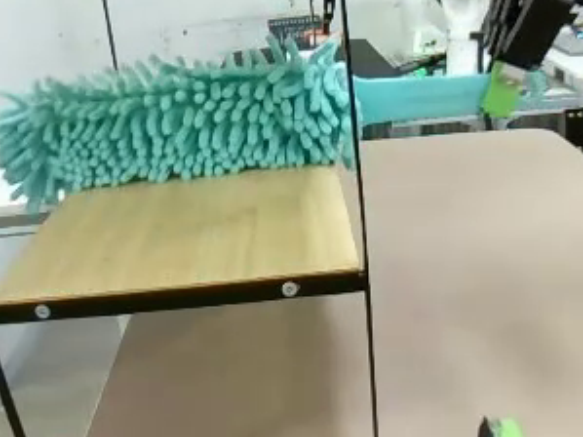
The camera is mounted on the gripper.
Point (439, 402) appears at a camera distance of 19.5 in.
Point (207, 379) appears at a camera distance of 21.7 in.
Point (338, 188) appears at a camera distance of 17.9 in.
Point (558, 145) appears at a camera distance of 40.6 in.
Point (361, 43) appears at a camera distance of 106.8 in.
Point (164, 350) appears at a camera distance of 23.6 in.
